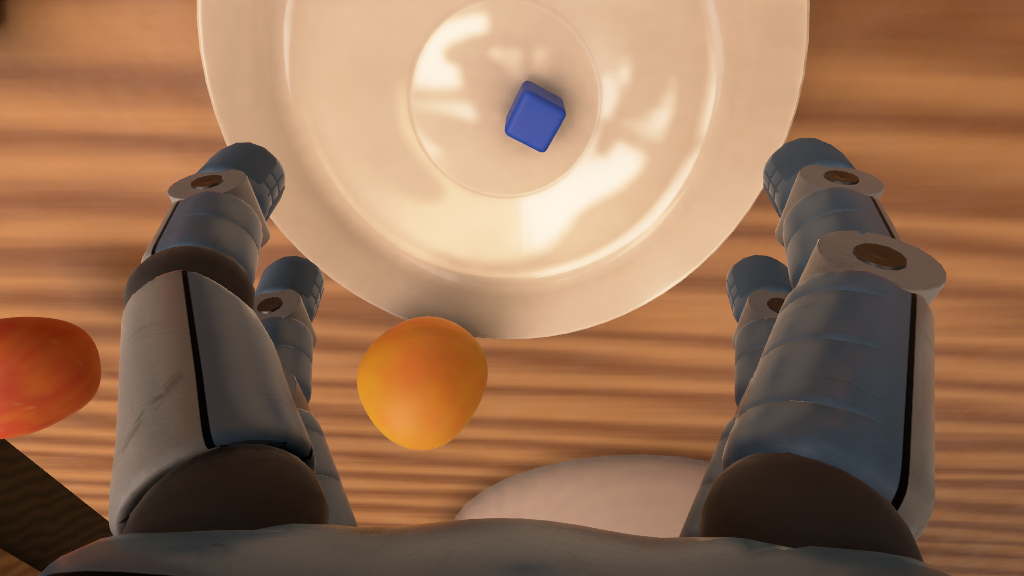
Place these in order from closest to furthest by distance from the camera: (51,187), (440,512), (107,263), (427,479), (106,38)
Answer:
1. (106,38)
2. (51,187)
3. (107,263)
4. (427,479)
5. (440,512)

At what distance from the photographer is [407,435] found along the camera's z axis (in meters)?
0.279

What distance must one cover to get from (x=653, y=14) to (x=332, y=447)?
22.21 inches

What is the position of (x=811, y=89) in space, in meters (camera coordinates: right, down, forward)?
(0.194, -0.128, 0.286)

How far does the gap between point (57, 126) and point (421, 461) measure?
1.560 feet

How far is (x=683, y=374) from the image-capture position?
0.457 m

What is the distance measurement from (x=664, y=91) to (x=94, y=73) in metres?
0.372

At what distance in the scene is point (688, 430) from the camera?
20.35 inches

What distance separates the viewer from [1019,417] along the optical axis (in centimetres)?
48.5

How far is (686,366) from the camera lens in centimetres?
45.0

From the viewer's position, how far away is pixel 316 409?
51.2cm

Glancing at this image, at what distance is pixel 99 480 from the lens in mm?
629

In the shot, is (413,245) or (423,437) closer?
(423,437)

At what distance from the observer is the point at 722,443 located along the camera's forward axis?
0.092 metres

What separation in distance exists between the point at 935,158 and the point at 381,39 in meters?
0.384

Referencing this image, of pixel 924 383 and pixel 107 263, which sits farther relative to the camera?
pixel 107 263

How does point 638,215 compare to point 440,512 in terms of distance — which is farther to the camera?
point 440,512

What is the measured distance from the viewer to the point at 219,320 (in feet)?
0.207

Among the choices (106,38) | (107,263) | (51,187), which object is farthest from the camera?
(107,263)

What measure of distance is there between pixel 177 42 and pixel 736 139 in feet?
1.162

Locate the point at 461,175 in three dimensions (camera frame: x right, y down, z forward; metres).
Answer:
(-0.037, -0.082, 0.322)

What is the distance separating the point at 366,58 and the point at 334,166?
7.5 cm

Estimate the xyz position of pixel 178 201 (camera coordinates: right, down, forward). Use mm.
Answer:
(-71, -19, 95)
